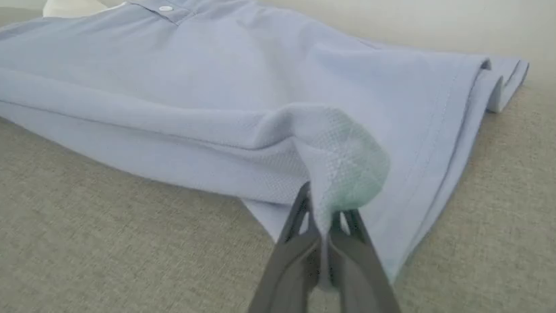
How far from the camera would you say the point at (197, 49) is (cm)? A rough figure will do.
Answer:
28 cm
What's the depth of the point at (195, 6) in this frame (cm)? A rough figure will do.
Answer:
32 cm
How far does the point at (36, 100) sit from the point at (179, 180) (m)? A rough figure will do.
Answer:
0.11 m
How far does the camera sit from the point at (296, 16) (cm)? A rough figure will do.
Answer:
28 cm
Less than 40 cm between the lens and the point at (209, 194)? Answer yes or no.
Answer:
yes
